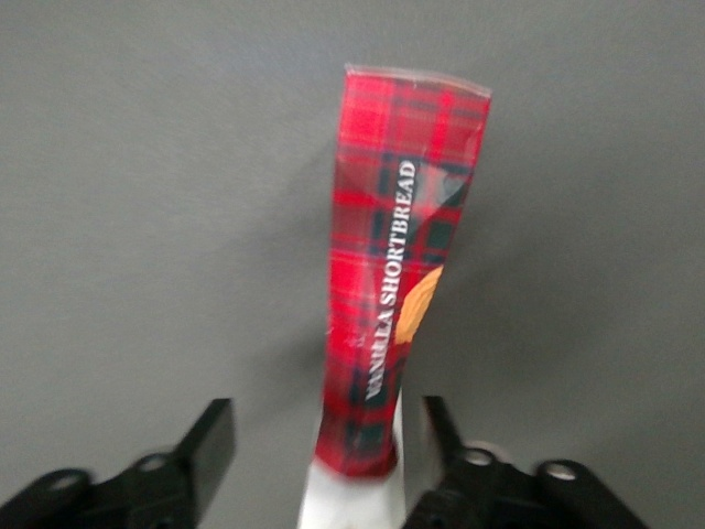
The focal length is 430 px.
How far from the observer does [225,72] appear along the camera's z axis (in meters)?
0.206

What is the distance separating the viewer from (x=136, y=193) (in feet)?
0.714

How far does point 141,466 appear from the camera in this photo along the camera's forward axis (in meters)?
0.108

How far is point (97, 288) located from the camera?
0.229 m

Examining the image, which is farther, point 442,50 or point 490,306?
point 490,306

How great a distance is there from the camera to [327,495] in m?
0.149

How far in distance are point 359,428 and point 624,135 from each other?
19.9cm

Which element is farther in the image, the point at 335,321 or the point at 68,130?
the point at 68,130

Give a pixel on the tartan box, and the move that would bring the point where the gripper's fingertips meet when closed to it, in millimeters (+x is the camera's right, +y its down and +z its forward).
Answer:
(402, 252), offset (26, -58, -37)

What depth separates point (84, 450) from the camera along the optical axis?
0.251 m

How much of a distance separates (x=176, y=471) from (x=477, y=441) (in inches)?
7.83

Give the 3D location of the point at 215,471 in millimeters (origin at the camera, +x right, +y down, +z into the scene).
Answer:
(-44, 63, 133)

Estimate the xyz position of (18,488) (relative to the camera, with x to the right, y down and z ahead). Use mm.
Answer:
(-201, 130, 255)

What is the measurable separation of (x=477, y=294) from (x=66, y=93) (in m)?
0.232

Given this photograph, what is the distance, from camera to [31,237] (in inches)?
8.71

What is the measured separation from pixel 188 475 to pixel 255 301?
125 millimetres

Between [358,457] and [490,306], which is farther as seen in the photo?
[490,306]

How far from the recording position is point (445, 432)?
0.124 meters
